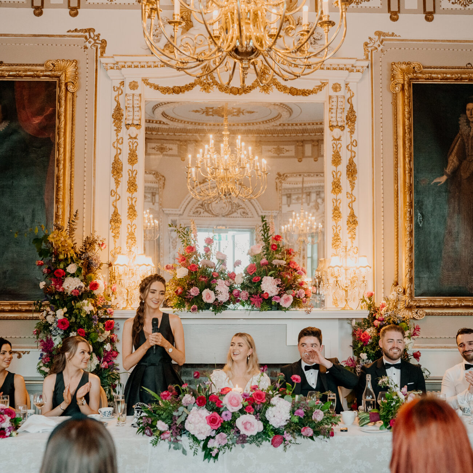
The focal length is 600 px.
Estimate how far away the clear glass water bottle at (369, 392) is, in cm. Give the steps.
Edges: (368, 373), (368, 411)
Actual size ≈ 25.6 cm
Size in the image = 411 − 373 = 38 px
Distance from the camera = focal length × actual size ÷ size in the image = 600 × 25.6 ÷ 38 = 404.2 cm
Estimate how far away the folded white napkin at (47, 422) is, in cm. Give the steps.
Edges: (17, 431), (70, 416)
Actual size ≈ 34.5 cm
Size in the image = √((70 − 17)² + (431 − 416)²) = 55 px
Distance from the camera = focal length × actual size ÷ size in the image = 600 × 34.5 ÷ 55 = 376.4 cm
